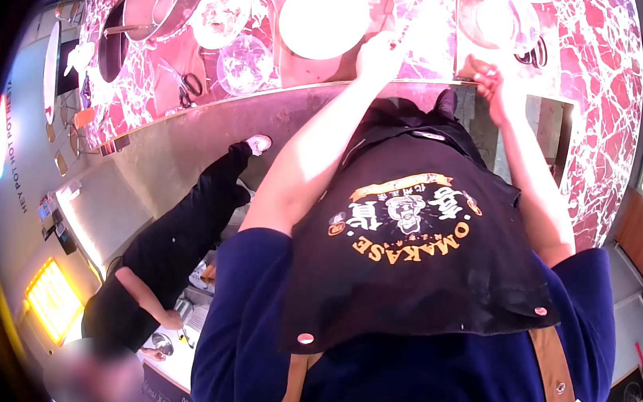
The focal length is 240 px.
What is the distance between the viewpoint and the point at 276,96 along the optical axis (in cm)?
131.3

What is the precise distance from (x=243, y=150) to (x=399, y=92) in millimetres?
971

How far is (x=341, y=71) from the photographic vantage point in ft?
1.553

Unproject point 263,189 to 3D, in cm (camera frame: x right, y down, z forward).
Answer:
(-8.2, -1.5, 33.3)

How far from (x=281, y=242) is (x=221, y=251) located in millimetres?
85

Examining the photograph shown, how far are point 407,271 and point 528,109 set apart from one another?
4.817 ft

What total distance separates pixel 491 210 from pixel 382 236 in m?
0.128

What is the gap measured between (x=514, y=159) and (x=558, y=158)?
35.9cm

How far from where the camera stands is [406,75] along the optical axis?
17.43 inches

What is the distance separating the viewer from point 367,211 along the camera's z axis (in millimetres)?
252

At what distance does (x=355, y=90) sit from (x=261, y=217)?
24.2 centimetres

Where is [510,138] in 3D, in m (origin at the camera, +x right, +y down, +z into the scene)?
(0.309, -0.105, 0.303)

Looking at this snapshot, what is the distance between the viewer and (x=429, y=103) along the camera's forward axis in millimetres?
1117

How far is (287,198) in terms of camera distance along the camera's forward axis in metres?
0.322

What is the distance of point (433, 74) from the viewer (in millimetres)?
426

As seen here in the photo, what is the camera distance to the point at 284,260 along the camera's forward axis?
9.75 inches

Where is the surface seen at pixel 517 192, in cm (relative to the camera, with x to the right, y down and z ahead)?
(29.2, -1.1, 28.0)

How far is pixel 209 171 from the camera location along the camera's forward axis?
119.0cm
